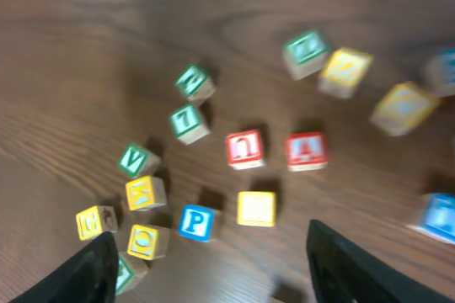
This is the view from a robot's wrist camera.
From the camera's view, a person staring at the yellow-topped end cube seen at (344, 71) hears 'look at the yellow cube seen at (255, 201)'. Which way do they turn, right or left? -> left
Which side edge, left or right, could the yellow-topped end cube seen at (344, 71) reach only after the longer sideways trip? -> left
